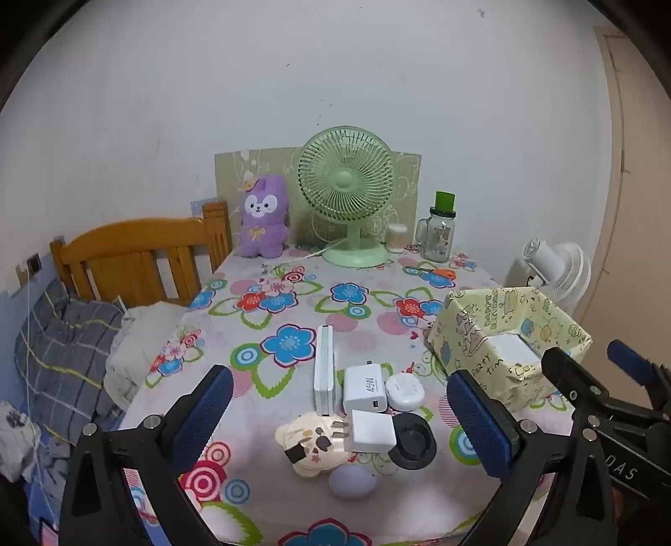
What depth does the camera see the lilac egg at (x=351, y=481) at? The depth is 19.6 centimetres.
Is the white power bank at (x=324, y=372) in excess of 61 centimetres from the lens? no
What depth does the camera see the wooden bed at (x=139, y=256) at? I'd estimate 68.3 centimetres.
Which of these is closer to the viewer: the cotton-swab jar at (x=396, y=237) or the green fan at (x=348, y=198)? The green fan, by the look of it.
Tell me the distance from the camera to the smaller white plug at (x=373, y=431). Maybe 22.5 centimetres.
Quick check: how far is the wooden bed at (x=139, y=256) from the green fan at (x=348, y=198)? Approximately 72.9 centimetres.
Say how far the round white case at (x=405, y=392) is from the purple plush at (x=263, y=219). Close to 52.5 centimetres.
Could you check which is nearer to the camera, the black round holder at (x=413, y=440) or the purple plush at (x=263, y=219)? It looks like the black round holder is nearer.
